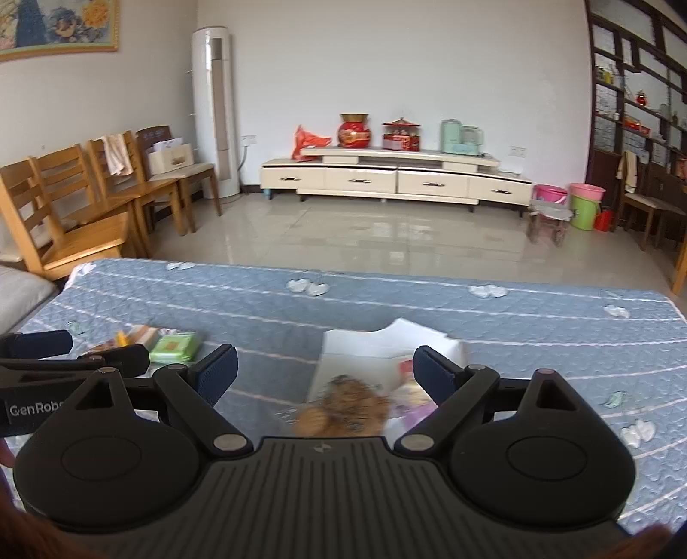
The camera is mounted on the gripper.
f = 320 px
Measure the spot at pixel column 327, row 18 to the spot at pixel column 358, row 210, straight line. (Unit: m)
Answer:
about 1.82 meters
How much distance separates the camera from the spot at pixel column 414, row 35 in m?
Answer:
about 2.14 meters
quick q: the spot at pixel column 454, row 305 farther from cam than the spot at pixel column 358, row 210? Write 1 for yes and 0 for no.
Answer:
0
Let me check the distance from the spot at pixel column 369, row 86 to the spot at pixel column 370, row 214. (Unit: m)
Answer:
about 1.16 meters
What's the camera's distance to the spot at pixel column 369, row 86 in m?
Answer:
about 2.44 meters
camera to the spot at pixel column 206, row 204 distance pls
(Unit: m)
Answer:
about 2.83 meters
